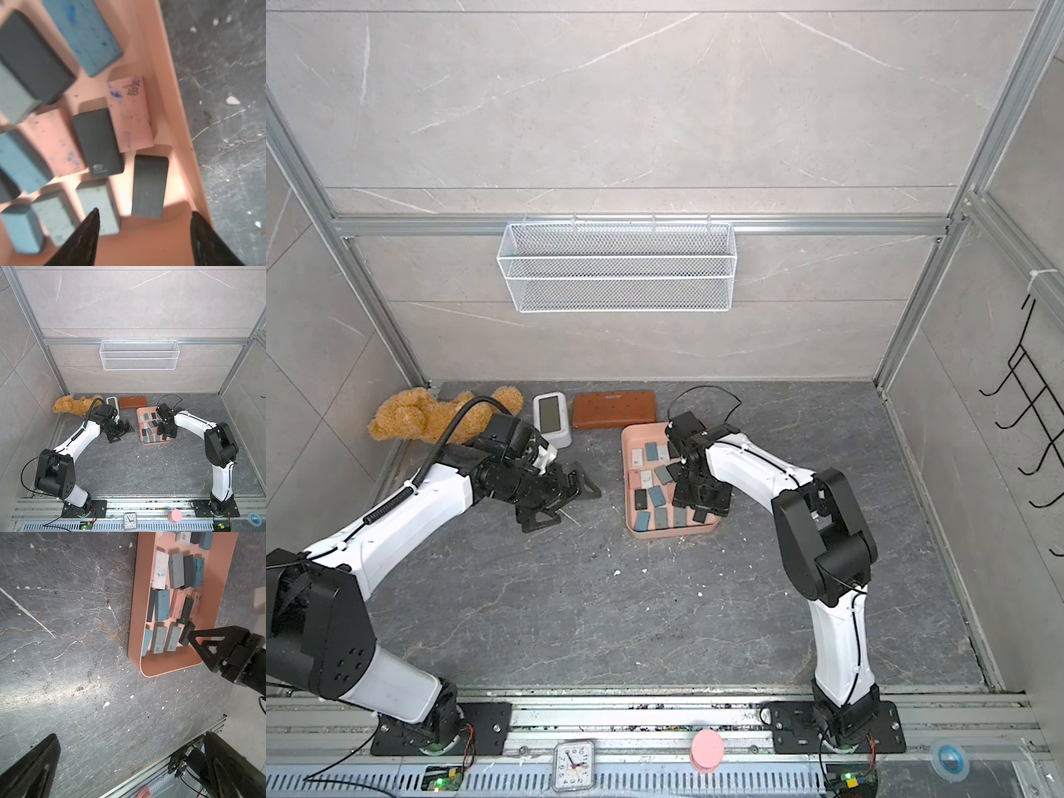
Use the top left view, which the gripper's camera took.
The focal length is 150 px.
Is the dark grey eraser at pixel (148, 186) less than 5 cm away from the gripper tips or not? -> Yes
